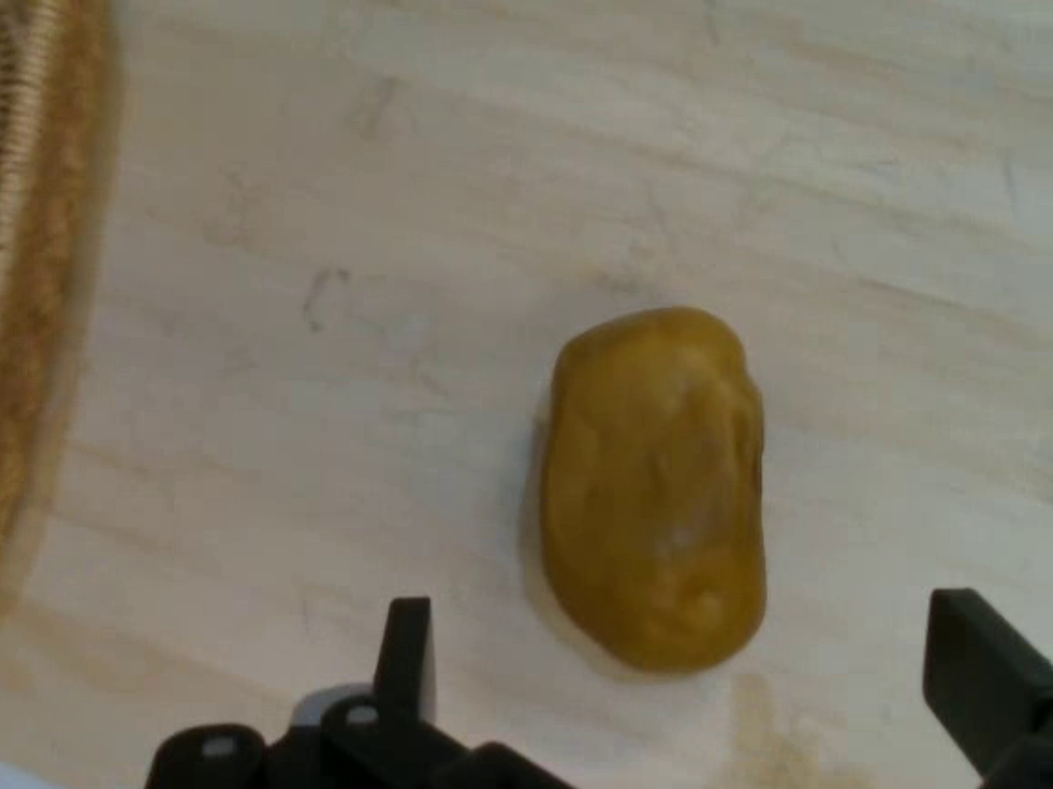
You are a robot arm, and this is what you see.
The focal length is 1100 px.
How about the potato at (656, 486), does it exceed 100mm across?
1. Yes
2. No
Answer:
2. No
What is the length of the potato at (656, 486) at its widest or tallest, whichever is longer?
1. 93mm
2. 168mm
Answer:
1. 93mm
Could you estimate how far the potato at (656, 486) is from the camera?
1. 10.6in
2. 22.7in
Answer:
1. 10.6in
